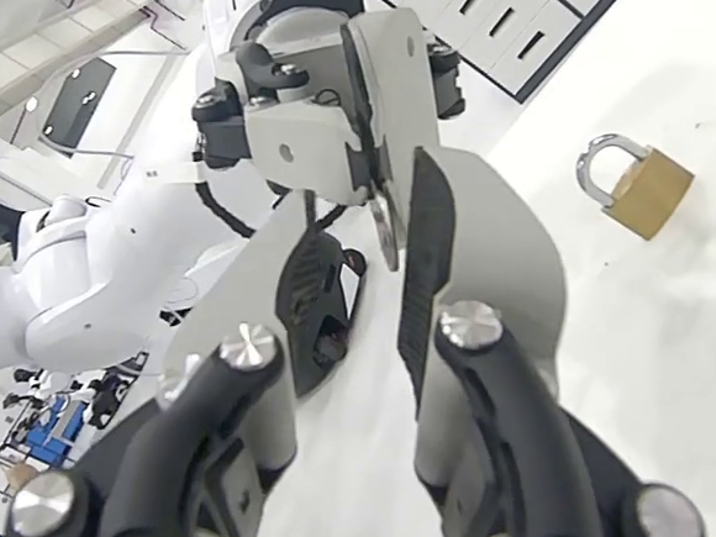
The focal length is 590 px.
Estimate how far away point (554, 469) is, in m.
0.067
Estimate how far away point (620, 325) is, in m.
0.316
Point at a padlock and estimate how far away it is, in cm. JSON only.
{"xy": [636, 185], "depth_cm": 32.0}
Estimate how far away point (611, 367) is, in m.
0.306
